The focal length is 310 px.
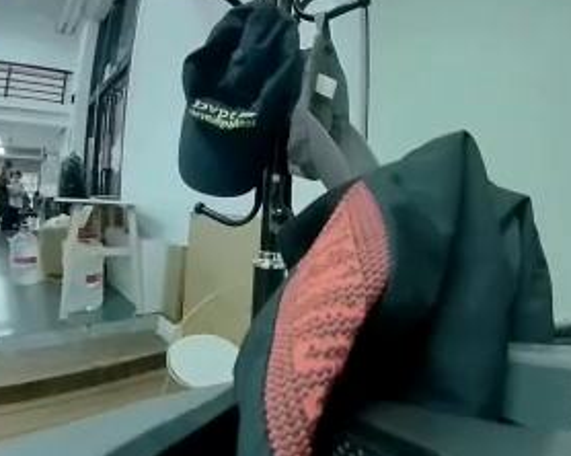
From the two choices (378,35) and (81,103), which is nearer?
(378,35)

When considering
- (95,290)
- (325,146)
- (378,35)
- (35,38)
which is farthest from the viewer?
(35,38)

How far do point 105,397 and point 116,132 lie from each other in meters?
3.363

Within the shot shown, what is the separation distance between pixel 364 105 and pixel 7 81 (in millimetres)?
6146

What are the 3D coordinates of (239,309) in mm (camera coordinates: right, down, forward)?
(-224, 398, 1474)

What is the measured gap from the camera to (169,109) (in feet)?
6.583

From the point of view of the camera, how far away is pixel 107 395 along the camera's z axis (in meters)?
1.300

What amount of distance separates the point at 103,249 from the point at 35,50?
5236 millimetres

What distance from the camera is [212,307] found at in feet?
5.261

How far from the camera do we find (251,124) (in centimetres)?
36.6

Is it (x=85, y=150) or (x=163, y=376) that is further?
(x=85, y=150)

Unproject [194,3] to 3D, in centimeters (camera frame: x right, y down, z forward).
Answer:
(-62.4, -159.9, 185.6)

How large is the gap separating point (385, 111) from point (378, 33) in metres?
0.359

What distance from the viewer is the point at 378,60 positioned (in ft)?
3.910

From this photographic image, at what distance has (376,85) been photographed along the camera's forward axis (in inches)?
47.48

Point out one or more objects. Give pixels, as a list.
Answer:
- garment (374, 327)

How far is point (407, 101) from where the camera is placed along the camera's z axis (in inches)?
44.03

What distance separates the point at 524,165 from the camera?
84.3 centimetres
